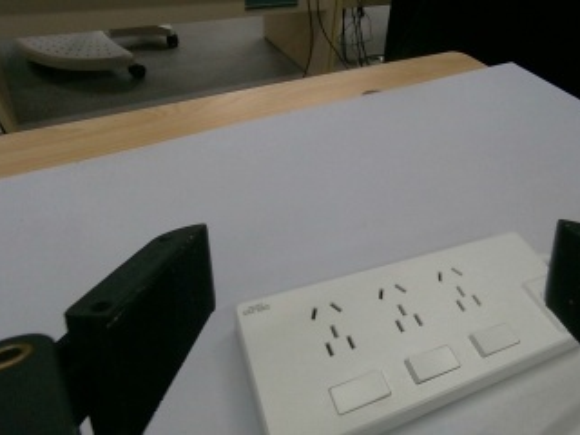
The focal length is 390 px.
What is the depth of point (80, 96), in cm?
151.3
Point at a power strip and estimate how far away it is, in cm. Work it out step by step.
Pixel: (372, 345)
Edges: (386, 266), (426, 411)
Size in pixels = sqrt((426 - 386)^2 + (411 - 266)^2) = 150 px
Physical size ≈ 8.7 cm
Distance = focal length * physical size / size in pixels = 390 * 8.7 / 150 = 22.6 cm
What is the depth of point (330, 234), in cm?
30.5
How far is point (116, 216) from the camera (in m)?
0.291
